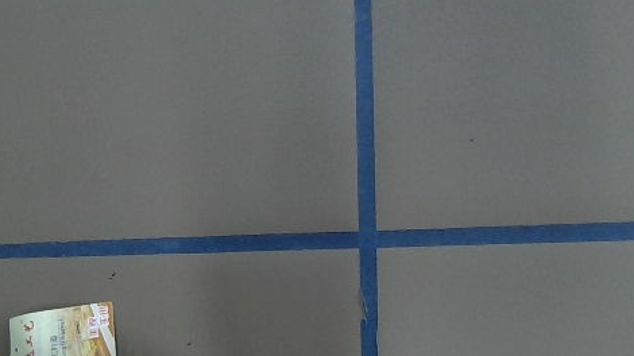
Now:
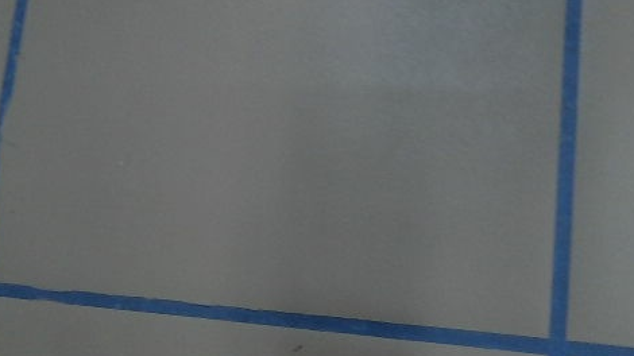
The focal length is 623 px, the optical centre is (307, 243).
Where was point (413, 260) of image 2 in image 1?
[217, 169]
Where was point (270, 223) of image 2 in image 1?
[71, 149]
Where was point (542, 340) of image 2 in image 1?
[353, 234]
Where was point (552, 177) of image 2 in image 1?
[349, 61]
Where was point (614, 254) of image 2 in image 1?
[417, 134]
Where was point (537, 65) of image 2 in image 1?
out of view
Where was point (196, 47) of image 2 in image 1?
out of view
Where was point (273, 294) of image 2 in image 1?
[81, 223]
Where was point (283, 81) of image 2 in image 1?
out of view
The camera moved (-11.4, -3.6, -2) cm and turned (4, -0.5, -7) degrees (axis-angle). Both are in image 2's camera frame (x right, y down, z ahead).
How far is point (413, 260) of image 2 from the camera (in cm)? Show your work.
Match in image 1: (217, 169)
Lens distortion: small
Without the rotation = (217, 169) rotated by (-4, 0.5, 7) degrees = (230, 203)
Shift in x = 230 - 413 = -183 px
Pixels from centre = 230 - 307 = -77 px
Depth = (focal length · move right - pixels from centre · move ahead) / shift = (623 · (-11.4) - (-77) · (-2)) / (-183) = (-7102.2 - 154) / (-183) = -7256.2 / (-183) = 39.7 cm
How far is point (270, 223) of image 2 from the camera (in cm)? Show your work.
Match in image 1: (71, 149)
Lens distortion: small
Without the rotation = (71, 149) rotated by (-4, 0.5, 7) degrees = (90, 166)
Shift in x = 90 - 270 = -180 px
Pixels from centre = 90 - 307 = -217 px
Depth = (focal length · move right - pixels from centre · move ahead) / shift = (623 · (-11.4) - (-217) · (-2)) / (-180) = (-7102.2 - 434) / (-180) = -7536.2 / (-180) = 41.9 cm
